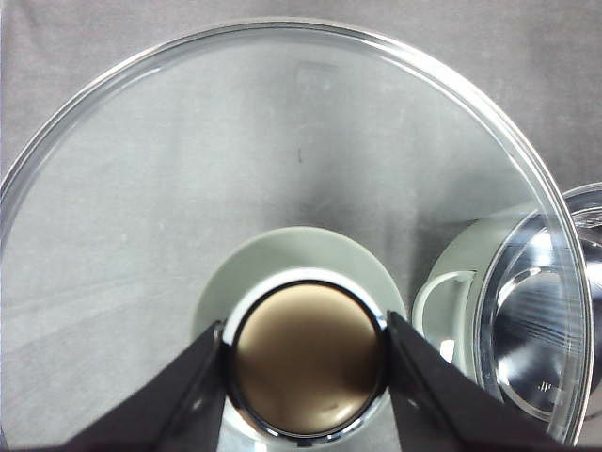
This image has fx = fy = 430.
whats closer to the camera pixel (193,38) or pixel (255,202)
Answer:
Pixel (193,38)
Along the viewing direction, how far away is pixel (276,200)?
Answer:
Roughly 440 mm
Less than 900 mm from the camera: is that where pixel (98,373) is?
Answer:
Yes
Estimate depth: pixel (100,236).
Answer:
Roughly 422 mm
